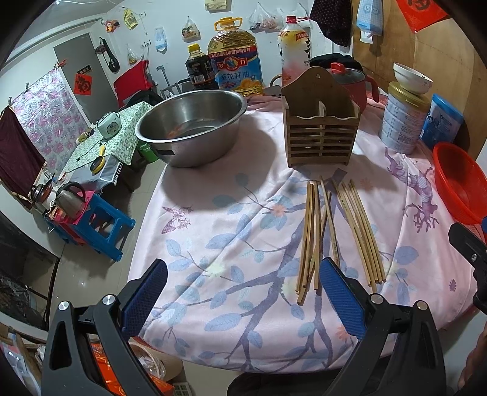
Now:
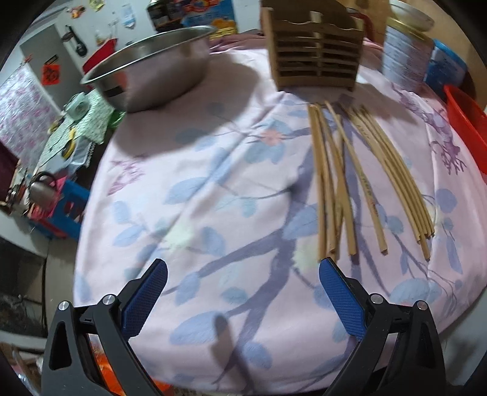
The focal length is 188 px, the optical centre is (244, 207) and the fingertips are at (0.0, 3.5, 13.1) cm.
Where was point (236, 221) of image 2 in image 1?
[251, 264]
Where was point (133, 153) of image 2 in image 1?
[180, 204]
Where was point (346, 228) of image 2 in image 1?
[315, 274]
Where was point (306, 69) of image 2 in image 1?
[311, 152]
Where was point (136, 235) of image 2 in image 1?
[186, 265]
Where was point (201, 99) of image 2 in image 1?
[231, 167]
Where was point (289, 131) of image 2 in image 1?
[291, 206]
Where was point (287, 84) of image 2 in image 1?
[295, 162]
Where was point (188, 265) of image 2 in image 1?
[220, 286]
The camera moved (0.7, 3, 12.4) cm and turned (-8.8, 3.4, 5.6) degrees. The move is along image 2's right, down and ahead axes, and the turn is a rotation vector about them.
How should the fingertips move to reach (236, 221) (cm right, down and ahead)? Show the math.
Match in image 1: (251, 264)
Lens distortion: too large to triangulate
Depth ≈ 16.6 cm
Right of the camera = (x − centre x) × depth ÷ focal length = (236 − 244) × 16.6 ÷ 188 = -0.7 cm
Down from the camera = (y − centre y) × depth ÷ focal length = (221 − 207) × 16.6 ÷ 188 = 1.2 cm
Offset = (right, down, depth) − fingertips = (-0.7, 1.2, 16.6) − (0.0, 3.5, 13.1) = (-0.7, -2.3, 3.5) cm
Between the fingers? no
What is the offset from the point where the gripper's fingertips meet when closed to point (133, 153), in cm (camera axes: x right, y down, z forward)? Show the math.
Match in image 1: (180, 204)
Lens distortion: too large to triangulate
Depth ≈ 22.2 cm
Right of the camera ≈ -15.5 cm
Down from the camera ≈ -7.6 cm
Offset = (right, down, depth) − fingertips = (-15.5, -7.6, 22.2) − (0.0, 3.5, 13.1) = (-15.5, -11.1, 9.1) cm
Between the fingers? no
